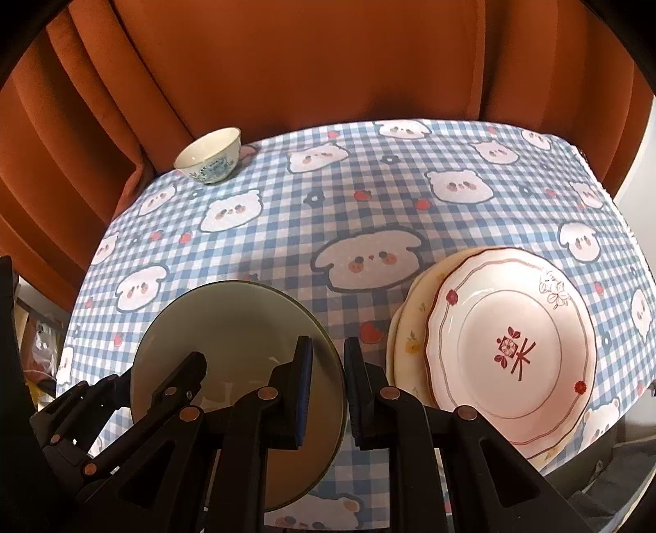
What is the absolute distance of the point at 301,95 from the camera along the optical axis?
376mm

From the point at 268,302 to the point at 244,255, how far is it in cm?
18.3

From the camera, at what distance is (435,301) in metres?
0.177

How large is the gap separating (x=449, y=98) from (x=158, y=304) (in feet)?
2.028

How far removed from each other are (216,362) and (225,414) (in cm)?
8.1

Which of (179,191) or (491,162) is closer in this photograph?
(491,162)

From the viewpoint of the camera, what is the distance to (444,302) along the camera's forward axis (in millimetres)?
177

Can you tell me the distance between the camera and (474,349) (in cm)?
17.5

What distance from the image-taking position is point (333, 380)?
0.361 ft

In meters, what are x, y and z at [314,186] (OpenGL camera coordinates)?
(-0.016, 0.136, -0.344)

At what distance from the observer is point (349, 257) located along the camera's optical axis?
273mm

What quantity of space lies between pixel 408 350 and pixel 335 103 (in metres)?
0.452

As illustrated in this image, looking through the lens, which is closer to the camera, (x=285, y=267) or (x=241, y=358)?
(x=241, y=358)

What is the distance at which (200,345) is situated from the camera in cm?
14.0

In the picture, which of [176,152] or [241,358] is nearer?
[241,358]

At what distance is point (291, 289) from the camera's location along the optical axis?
26.3 cm

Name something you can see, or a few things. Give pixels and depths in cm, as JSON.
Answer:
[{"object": "checked tablecloth", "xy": [361, 228], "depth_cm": 29.1}]

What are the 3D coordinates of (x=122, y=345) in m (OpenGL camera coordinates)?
(-0.281, -0.089, -0.257)
